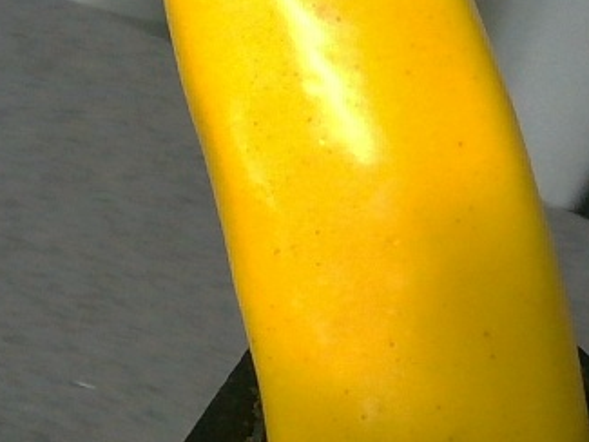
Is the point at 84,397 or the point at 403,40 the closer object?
the point at 403,40

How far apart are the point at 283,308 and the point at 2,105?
376 millimetres

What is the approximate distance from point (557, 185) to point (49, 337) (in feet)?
0.873

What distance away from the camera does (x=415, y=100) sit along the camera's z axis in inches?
2.78

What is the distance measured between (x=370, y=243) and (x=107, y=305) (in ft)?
0.948

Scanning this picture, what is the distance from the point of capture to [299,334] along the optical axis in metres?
0.071

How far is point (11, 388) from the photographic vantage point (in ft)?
1.040

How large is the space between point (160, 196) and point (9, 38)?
151mm

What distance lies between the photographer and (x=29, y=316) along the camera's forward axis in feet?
1.102

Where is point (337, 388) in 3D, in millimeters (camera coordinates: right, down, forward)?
(4, 16, 69)

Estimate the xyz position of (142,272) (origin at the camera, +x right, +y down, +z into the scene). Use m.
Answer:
(-0.073, 0.024, 0.350)

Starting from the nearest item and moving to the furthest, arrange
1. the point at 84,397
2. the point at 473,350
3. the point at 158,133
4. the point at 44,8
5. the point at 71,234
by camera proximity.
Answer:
the point at 473,350
the point at 84,397
the point at 71,234
the point at 158,133
the point at 44,8

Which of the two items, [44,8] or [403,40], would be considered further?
[44,8]

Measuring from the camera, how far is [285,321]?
0.237 ft

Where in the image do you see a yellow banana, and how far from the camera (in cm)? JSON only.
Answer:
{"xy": [343, 147], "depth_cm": 7.0}

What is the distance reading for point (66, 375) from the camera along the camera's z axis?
0.321 meters

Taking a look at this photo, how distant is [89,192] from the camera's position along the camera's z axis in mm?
374

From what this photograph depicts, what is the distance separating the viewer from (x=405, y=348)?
0.222 ft
